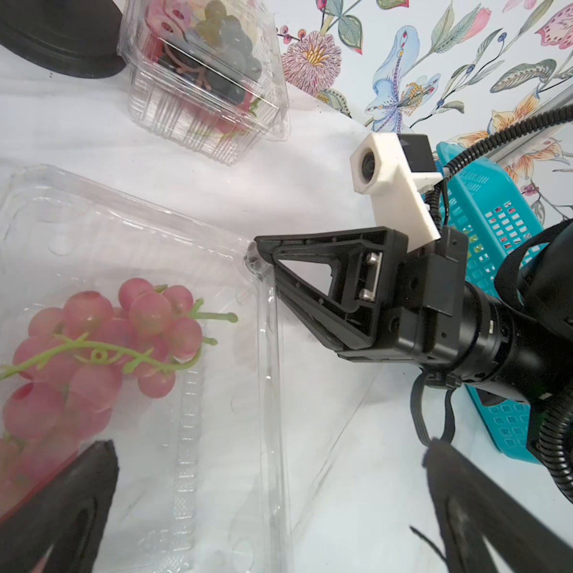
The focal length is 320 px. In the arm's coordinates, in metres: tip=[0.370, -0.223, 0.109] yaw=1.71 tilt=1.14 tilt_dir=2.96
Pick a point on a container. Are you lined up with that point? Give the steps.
Container: at (61, 235)
Going straight down, the gripper lands at: (163, 478)
Gap right in the image ≈ -0.081 m
Gap up in the image ≈ 0.112 m
Image right, in the arm's axes = (cos(yaw), sin(yaw)) = (cos(1.71), sin(1.71)) = (-0.139, 0.990)
Image up, in the arm's axes = (-sin(yaw), cos(yaw)) = (-0.990, -0.139)
Move = gap right × image right + gap up × image up = -0.081 × (-0.139, 0.990) + 0.112 × (-0.990, -0.139) = (-0.100, -0.096) m
New position = tip + move = (0.370, -0.223) + (-0.100, -0.096) = (0.270, -0.319) m
Length of the move = √((-0.100)² + (-0.096)²) = 0.139 m
Lined up (within 0.02 m)? 0.139 ≥ 0.02, so no
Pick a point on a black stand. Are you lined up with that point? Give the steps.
Black stand: at (64, 34)
Going straight down, the gripper lands at: (163, 478)
Gap right in the image ≈ -0.125 m
Gap up in the image ≈ 0.253 m
Image right, in the arm's axes = (cos(yaw), sin(yaw)) = (cos(1.71), sin(1.71)) = (-0.139, 0.990)
Image up, in the arm's axes = (-sin(yaw), cos(yaw)) = (-0.990, -0.139)
Move = gap right × image right + gap up × image up = -0.125 × (-0.139, 0.990) + 0.253 × (-0.990, -0.139) = (-0.233, -0.159) m
New position = tip + move = (0.370, -0.223) + (-0.233, -0.159) = (0.137, -0.382) m
Length of the move = √((-0.233)² + (-0.159)²) = 0.282 m
Lined up (within 0.02 m)? 0.282 ≥ 0.02, so no
